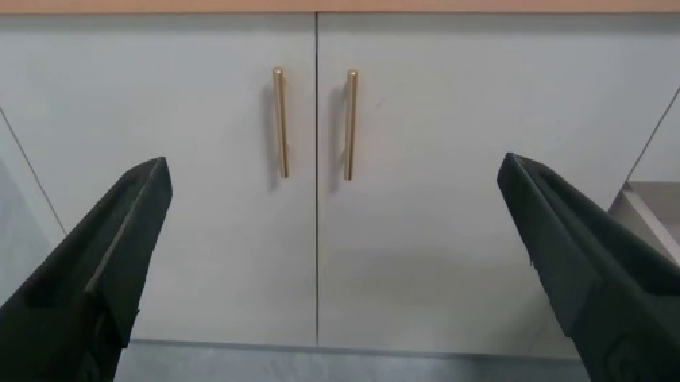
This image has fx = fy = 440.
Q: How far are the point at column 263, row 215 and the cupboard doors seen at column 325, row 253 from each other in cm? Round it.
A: 13
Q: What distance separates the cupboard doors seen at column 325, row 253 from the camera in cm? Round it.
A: 73
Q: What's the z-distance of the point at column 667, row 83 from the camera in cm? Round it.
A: 53
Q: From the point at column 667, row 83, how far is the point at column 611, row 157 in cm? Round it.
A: 11
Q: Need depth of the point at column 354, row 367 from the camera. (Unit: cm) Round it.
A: 100
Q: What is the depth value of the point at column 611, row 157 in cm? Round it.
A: 60
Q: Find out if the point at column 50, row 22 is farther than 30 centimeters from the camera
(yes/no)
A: Yes.
